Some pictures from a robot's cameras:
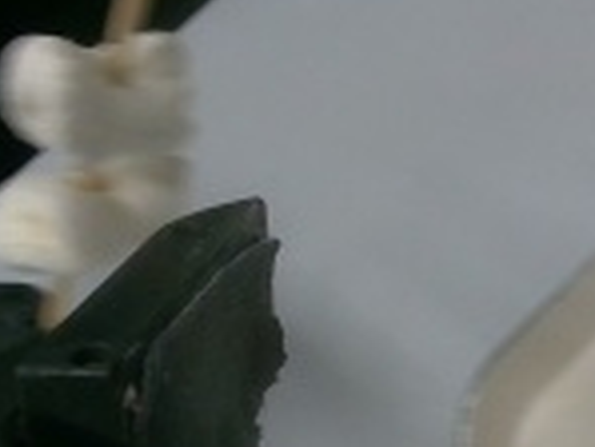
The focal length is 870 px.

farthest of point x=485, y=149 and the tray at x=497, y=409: point x=485, y=149
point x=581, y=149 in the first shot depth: 11.1 inches
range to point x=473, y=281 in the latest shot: 10.7 inches
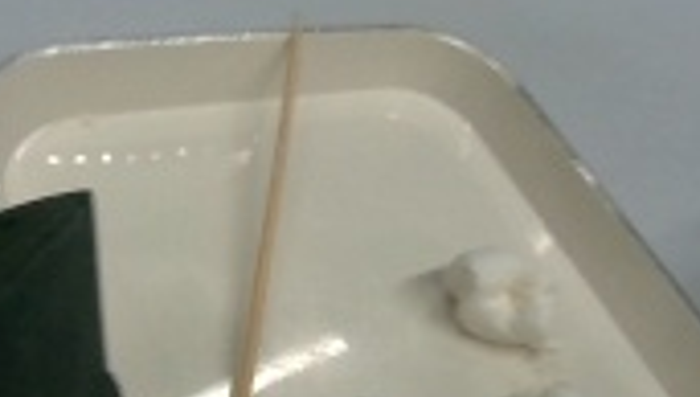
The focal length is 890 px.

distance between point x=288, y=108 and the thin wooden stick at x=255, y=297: 2.4 inches
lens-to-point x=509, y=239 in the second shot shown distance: 9.4 inches
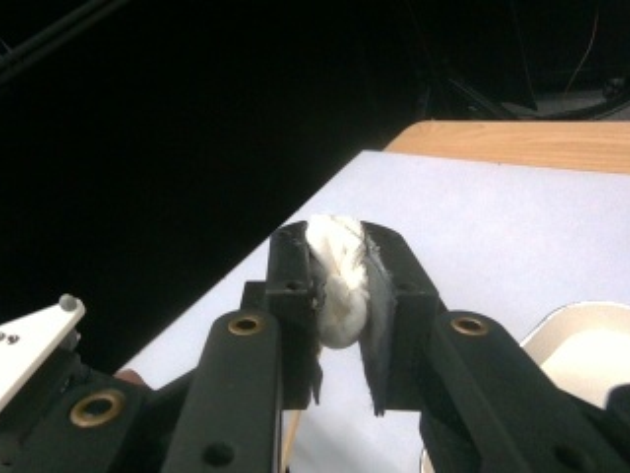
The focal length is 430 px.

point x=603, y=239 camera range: 11.9 inches
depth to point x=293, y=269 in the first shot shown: 12.8 inches
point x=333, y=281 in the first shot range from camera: 12.2 inches
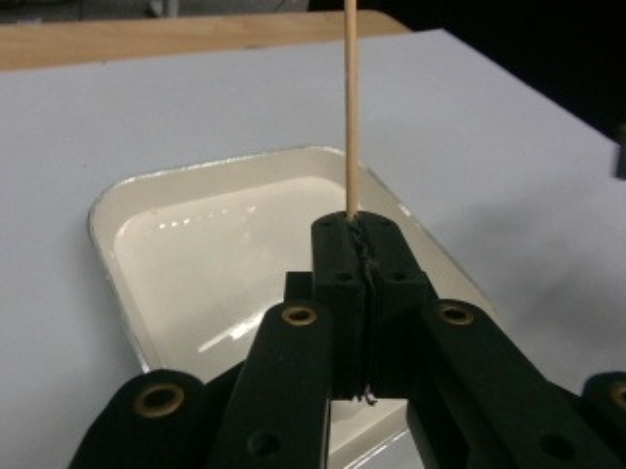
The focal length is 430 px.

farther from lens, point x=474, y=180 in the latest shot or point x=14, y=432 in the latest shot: point x=474, y=180 in the latest shot
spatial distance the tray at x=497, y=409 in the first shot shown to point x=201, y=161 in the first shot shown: 8.5 inches
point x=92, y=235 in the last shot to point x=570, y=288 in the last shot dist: 10.3 inches
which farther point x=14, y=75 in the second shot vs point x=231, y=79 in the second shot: point x=231, y=79 in the second shot
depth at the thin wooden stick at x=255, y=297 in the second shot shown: 7.8 inches
